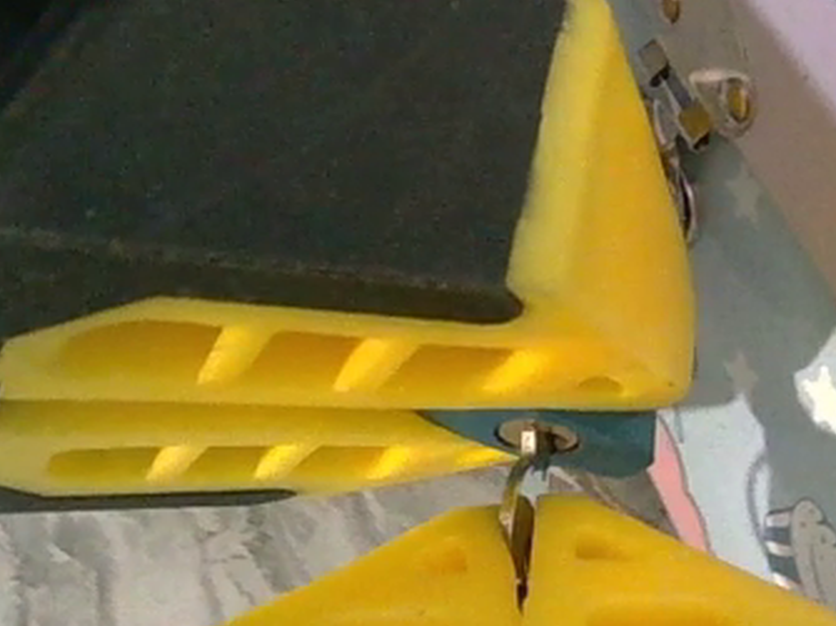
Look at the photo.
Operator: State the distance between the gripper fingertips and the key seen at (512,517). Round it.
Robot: Approximately 1 cm
